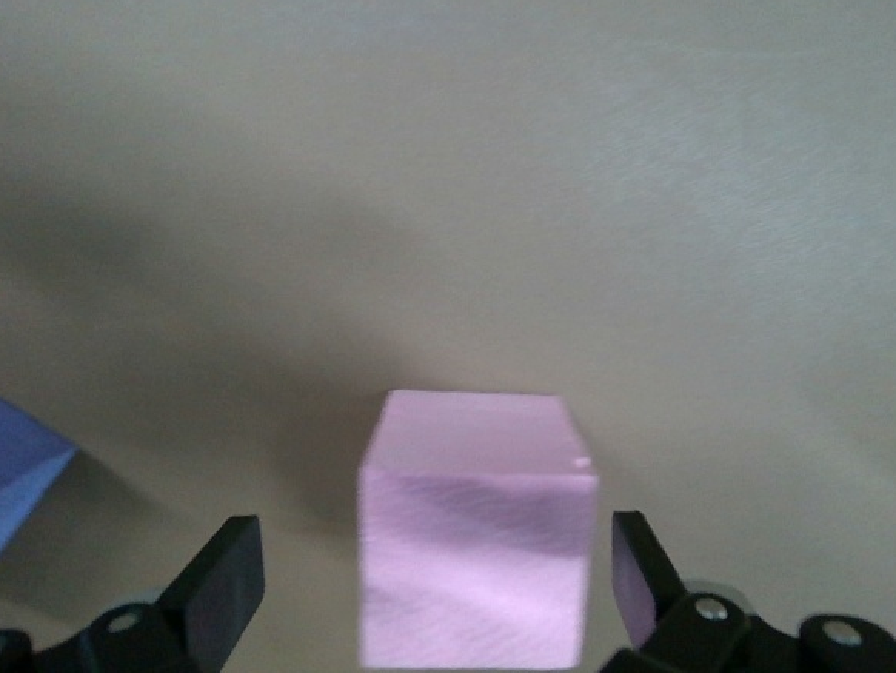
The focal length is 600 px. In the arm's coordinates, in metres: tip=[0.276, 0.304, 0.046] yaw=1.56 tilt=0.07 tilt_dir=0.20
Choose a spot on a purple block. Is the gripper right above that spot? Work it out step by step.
Purple block: at (479, 481)
Spot straight below the gripper: (438, 522)
Gap right in the image ≈ 0.011 m
Gap up in the image ≈ 0.017 m
Image right, in the arm's axes = (cos(yaw), sin(yaw)) = (cos(1.56), sin(1.56)) = (0.011, 1.000)
Image up, in the arm's axes = (-sin(yaw), cos(yaw)) = (-1.000, 0.011)
Move = gap right × image right + gap up × image up = 0.011 × (0.011, 1.000) + 0.017 × (-1.000, 0.011) = (-0.017, 0.011) m
New position = tip + move = (0.276, 0.304) + (-0.017, 0.011) = (0.259, 0.315) m
Length of the move = √((-0.017)² + 0.011²) = 0.02025 m
Lined up (within 0.02 m)? 0.02025 ≥ 0.02, so no
